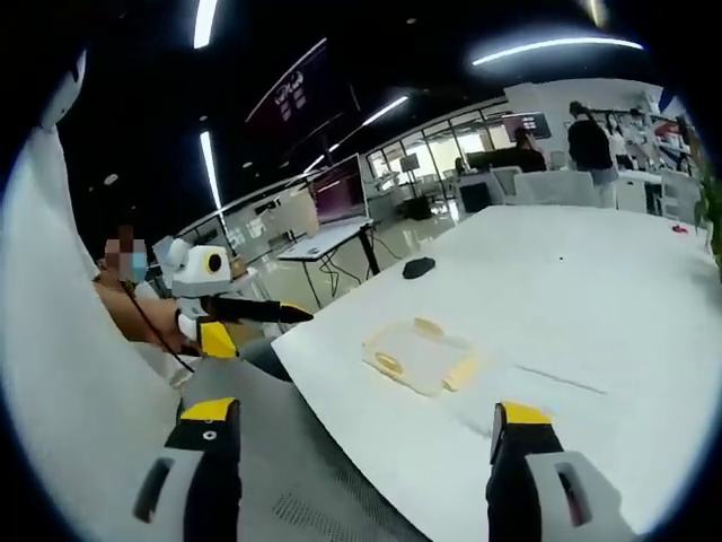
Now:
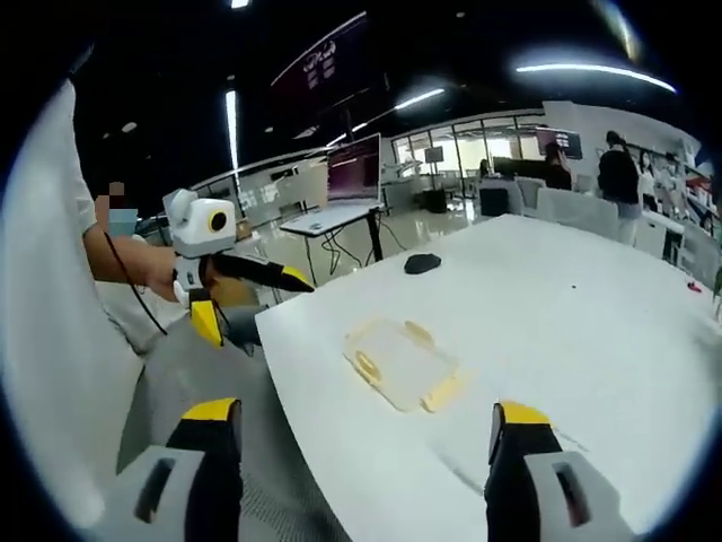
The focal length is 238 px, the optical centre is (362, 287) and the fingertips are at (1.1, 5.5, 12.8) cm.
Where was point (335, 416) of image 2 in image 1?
[368, 413]
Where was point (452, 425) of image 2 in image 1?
[475, 397]
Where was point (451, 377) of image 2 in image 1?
[466, 359]
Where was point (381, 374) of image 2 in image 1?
[402, 367]
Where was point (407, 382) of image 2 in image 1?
[427, 370]
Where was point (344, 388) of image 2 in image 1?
[370, 388]
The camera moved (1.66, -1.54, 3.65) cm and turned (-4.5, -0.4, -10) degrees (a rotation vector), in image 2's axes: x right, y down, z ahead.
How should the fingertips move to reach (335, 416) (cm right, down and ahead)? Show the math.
In image 1: (368, 413)
Lens distortion: significant, but it mostly cancels in the depth
With the camera's turn undone = (368, 413) rotated by (4.5, 0.4, 10) degrees = (350, 389)
Parallax in y = 389 − 416 = -27 px
Pixels from centre = 389 − 287 = 102 px
Depth = (focal length × move down − pixels from centre × move ahead) / parallax = (238 × (-1.54) − 102 × 3.65) / (-27) = (-366.52 − 372.3) / (-27) = -738.82 / (-27) = 27.4 cm
Right of the camera ≈ -3.5 cm
Down from the camera ≈ 16.7 cm
Offset = (right, down, depth) − fingertips = (-3.5, 16.7, 27.4) − (1.1, 5.5, 12.8) = (-4.6, 11.2, 14.6) cm
Between the fingers? no
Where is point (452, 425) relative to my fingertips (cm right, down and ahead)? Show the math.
In image 1: (475, 397)
Lens distortion: too large to triangulate
Estimated depth ≈ 22.2 cm
Right of the camera ≈ 10.2 cm
Down from the camera ≈ 15.6 cm
Offset = (right, down, depth) − fingertips = (10.2, 15.6, 22.2) − (1.1, 5.5, 12.8) = (9.1, 10.1, 9.4) cm
Between the fingers? no
